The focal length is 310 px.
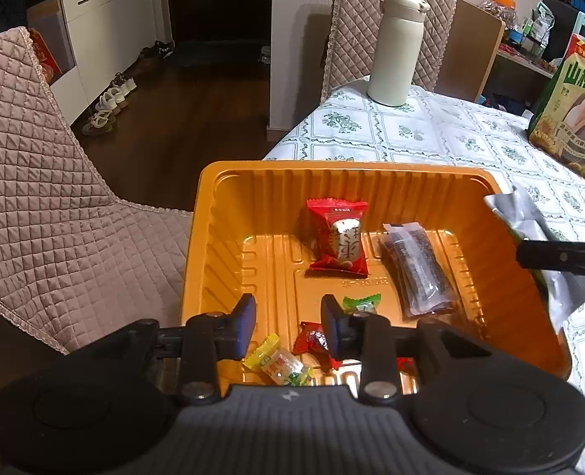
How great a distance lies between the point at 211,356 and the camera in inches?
3.02

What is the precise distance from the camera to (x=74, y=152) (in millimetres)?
540

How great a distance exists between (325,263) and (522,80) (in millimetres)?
1541

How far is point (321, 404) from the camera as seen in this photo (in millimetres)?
59

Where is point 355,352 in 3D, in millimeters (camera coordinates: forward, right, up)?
(98, 21, -39)

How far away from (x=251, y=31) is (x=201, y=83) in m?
0.859

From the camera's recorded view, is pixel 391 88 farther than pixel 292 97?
No

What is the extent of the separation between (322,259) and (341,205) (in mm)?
47

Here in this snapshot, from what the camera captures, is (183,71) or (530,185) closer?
(530,185)

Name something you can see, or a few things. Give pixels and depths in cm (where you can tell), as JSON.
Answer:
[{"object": "yellow-wrapped candy", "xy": [279, 363], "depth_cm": 20.3}, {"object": "orange tray", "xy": [386, 172], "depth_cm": 24.9}, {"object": "red candy", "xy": [313, 343], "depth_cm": 21.2}, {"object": "cream bottle", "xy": [393, 48], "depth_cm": 37.2}, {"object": "big green seed bag", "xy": [581, 107]}, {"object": "red snack pack", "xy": [338, 236], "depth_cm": 24.0}]

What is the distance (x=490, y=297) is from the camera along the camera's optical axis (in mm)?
240

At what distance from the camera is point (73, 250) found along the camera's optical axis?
572 mm

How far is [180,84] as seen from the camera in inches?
75.90

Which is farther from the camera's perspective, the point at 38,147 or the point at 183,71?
the point at 183,71

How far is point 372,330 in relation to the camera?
93 millimetres

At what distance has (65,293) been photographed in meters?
0.532

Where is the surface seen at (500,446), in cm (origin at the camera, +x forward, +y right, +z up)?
(3.7, 3.8, -3.9)

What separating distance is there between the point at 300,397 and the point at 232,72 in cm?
238.8
